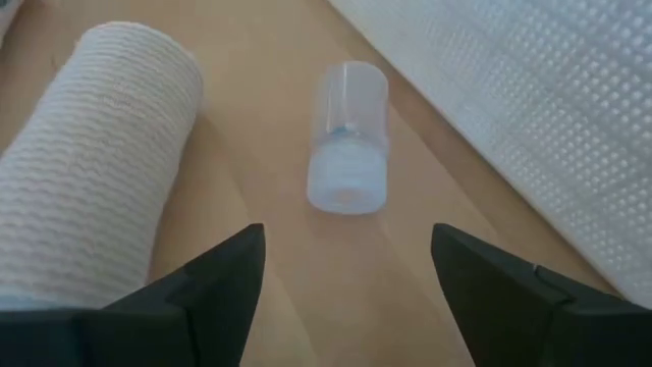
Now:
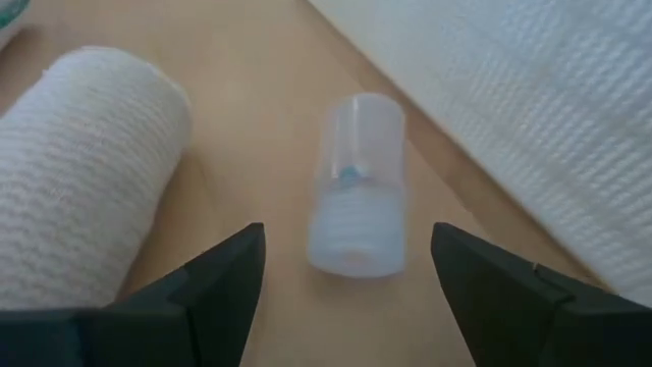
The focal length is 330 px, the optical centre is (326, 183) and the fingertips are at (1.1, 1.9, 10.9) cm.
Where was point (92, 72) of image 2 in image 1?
[121, 43]
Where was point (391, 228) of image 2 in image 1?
[375, 174]
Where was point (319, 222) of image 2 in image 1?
[316, 169]
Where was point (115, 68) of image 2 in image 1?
[140, 39]
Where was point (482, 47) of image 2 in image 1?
[453, 20]
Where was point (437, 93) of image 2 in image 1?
[415, 60]
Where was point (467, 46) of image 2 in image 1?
[441, 19]
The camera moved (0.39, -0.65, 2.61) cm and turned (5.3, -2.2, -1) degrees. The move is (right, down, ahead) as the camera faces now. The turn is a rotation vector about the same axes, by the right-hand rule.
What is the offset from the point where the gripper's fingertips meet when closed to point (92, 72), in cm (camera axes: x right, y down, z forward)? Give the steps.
Same point in image 1: (121, 43)
Lens distortion: small
Corrected for the turn = (121, 43) rotated by (-5.3, 2.2, 1) degrees = (147, 77)
Disparity in x = 147 − 92 = 55 px
Pixels from centre = 147 − 326 = -179 px
Depth = (focal length × move right − pixels from centre × move ahead) / disparity = (330 × 0.39 − (-179) × 2.61) / 55 = (128.7 − (-467.19)) / 55 = 595.89 / 55 = 10.8 cm
Right of the camera ≈ -7.8 cm
Down from the camera ≈ -3.7 cm
Offset = (right, down, depth) − fingertips = (-7.8, -3.7, 10.8) − (1.1, 1.9, 10.9) = (-8.9, -5.6, -0.1) cm
Is that point where the fingertips would close? no
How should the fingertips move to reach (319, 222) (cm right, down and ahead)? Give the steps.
Same point in image 1: (316, 169)
Lens distortion: small
Corrected for the turn = (316, 169) rotated by (-5.3, 2.2, 1) degrees = (329, 199)
Disparity in y = 199 − 222 = -23 px
Pixels from centre = 199 − 183 = 16 px
Depth = (focal length × move down − pixels from centre × move ahead) / disparity = (330 × (-0.65) − 16 × 2.61) / (-23) = (-214.5 − 41.76) / (-23) = -256.26 / (-23) = 11.1 cm
Right of the camera = (x − centre x) × depth / focal length = (319 − 326) × 11.1 / 330 = -0.2 cm
Down from the camera = (y − centre y) × depth / focal length = (222 − 183) × 11.1 / 330 = 1.3 cm
Offset = (right, down, depth) − fingertips = (-0.2, 1.3, 11.1) − (1.1, 1.9, 10.9) = (-1.3, -0.6, 0.2) cm
Is that point where the fingertips would close? yes
